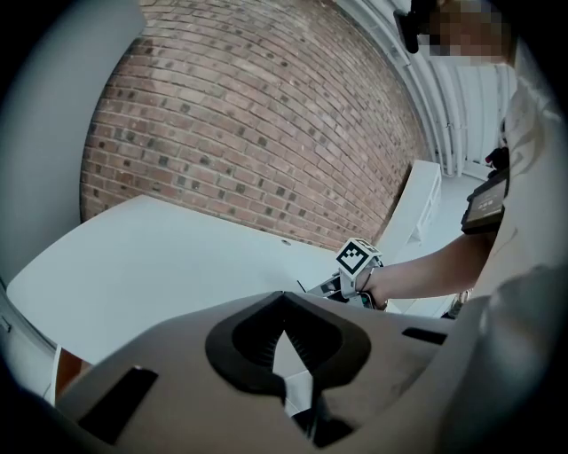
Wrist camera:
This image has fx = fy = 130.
What's the distance to the brick wall near (248, 133) from the camera position?
A. 78 cm B. 34 cm C. 51 cm
-> C
What is the distance between the camera and point (330, 228)?
A. 60 cm B. 93 cm C. 218 cm D. 142 cm
-> B
the camera and point (259, 291) more than 15 cm apart?
A. Yes B. No
-> A
i need the depth for point (192, 286)
A. 24 cm B. 38 cm C. 15 cm
-> A
Tell me the distance between point (192, 286) and the brick wall near (248, 133).
A. 35 cm B. 61 cm C. 104 cm
-> B
How much farther than point (319, 172) is point (392, 198) from the camera?
A. 84 cm B. 39 cm
-> B
